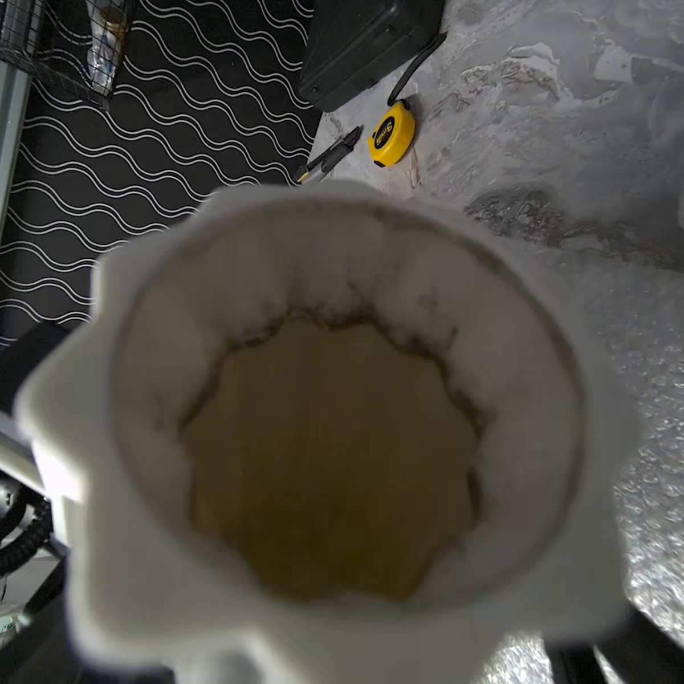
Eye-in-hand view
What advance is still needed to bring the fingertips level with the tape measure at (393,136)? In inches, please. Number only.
16.2
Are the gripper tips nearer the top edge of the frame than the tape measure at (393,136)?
no
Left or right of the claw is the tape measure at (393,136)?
right
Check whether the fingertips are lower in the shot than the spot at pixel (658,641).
no
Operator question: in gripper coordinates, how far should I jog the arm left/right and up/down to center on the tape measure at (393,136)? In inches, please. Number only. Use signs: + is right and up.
(1.8, 3.3)
